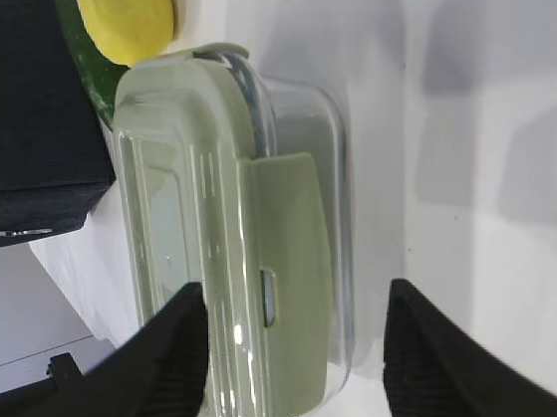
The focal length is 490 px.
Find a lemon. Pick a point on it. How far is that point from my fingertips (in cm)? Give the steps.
Where the fingertips would meet: pixel (292, 314), depth ≈ 12.1 cm
Lemon: pixel (128, 23), depth ≈ 24.8 cm
Forward = object depth − fingertip depth = 24.8 − 12.1 = 12.7 cm
Right of the fingertips ≈ -8.4 cm
Down from the fingertips ≈ -12.1 cm
Distance = √(forward² + right² + down²) = √(12.7² + (-8.4)² + (-12.1)²) = 19.4 cm
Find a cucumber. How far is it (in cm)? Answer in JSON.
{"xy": [101, 75], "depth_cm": 29.7}
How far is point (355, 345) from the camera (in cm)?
19.7
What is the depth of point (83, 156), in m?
0.390
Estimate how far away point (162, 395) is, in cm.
8.4
